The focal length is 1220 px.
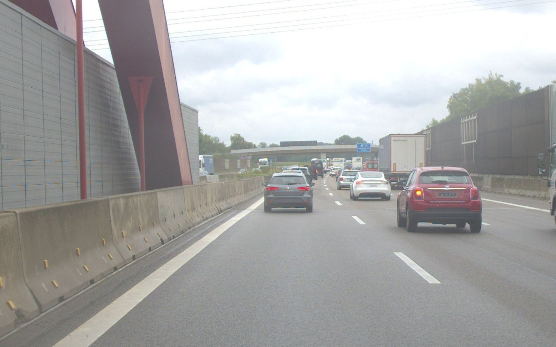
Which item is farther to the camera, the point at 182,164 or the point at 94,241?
the point at 182,164

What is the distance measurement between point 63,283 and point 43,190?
12.3m

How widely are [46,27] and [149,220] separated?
22.0 ft

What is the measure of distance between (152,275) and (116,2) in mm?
15304

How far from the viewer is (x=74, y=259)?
14093mm

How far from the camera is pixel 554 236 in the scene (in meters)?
27.2

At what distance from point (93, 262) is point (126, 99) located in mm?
22458

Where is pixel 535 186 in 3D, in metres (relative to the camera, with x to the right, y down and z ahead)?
(14.76, 0.74, 69.69)

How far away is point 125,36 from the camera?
3258 centimetres

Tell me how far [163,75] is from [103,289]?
19922 millimetres

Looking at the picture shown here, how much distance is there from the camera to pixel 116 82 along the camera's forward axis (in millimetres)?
35276

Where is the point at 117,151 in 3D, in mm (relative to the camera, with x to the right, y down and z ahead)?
(-4588, -620, 35029)

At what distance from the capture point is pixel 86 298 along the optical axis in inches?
545

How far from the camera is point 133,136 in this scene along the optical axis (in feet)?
127

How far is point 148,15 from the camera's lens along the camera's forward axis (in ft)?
104

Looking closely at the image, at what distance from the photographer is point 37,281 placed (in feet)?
39.7

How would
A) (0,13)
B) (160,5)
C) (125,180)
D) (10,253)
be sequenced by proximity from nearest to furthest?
(10,253)
(0,13)
(160,5)
(125,180)

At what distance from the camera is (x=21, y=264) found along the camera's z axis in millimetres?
11569

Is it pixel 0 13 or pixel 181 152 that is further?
pixel 181 152

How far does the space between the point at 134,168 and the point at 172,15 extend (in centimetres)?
633

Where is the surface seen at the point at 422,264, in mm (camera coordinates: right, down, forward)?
(2265, 1428, 19114)

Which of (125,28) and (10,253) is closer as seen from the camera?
(10,253)

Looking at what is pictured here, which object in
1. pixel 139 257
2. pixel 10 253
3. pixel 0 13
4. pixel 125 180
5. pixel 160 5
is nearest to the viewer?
pixel 10 253
